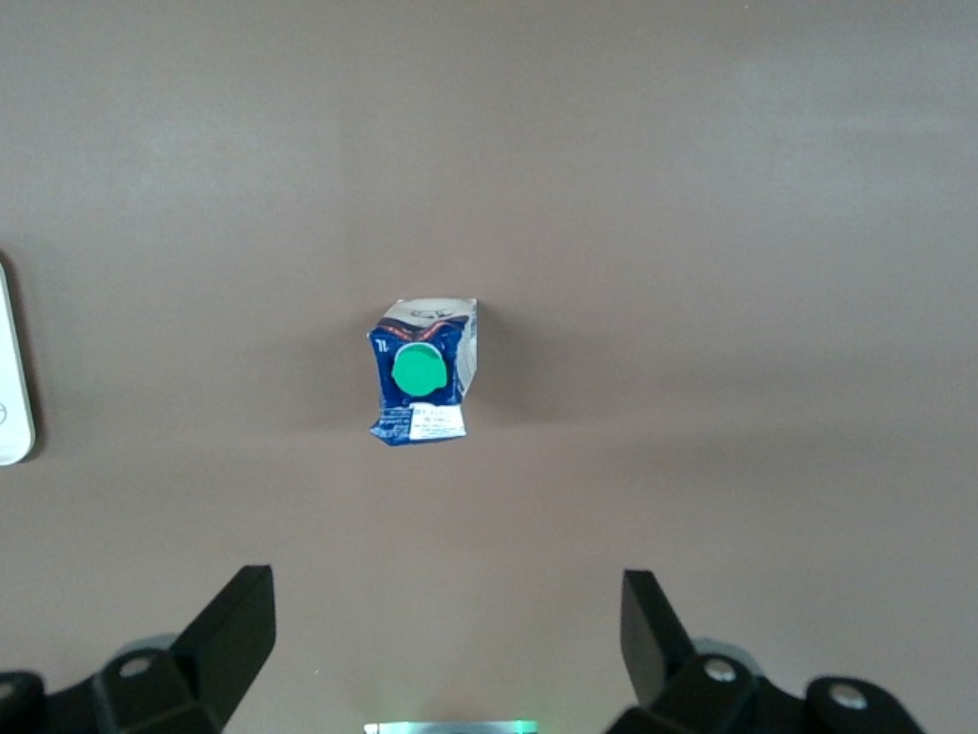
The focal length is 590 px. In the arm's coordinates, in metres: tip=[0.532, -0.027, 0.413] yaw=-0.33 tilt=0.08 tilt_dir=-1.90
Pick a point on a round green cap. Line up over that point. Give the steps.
Round green cap: pixel (419, 366)
Where the gripper would land: (475, 362)
Gap right in the picture ≈ -0.032 m
Gap up in the picture ≈ 0.021 m
Picture right, in the arm's axes = (cos(yaw), sin(yaw)) = (cos(-0.33), sin(-0.33)) = (0.946, -0.324)
Picture up, in the arm's axes = (-sin(yaw), cos(yaw)) = (0.324, 0.946)
Move = gap right × picture right + gap up × picture up = -0.032 × (0.946, -0.324) + 0.021 × (0.324, 0.946) = (-0.023, 0.030) m
Goal = tip + move = (0.532, -0.027) + (-0.023, 0.030) = (0.509, 0.003) m
Distance to move = √((-0.023)² + 0.030²) = 0.038 m
Lined up already (within 0.02 m)? 0.038 ≥ 0.02, so no
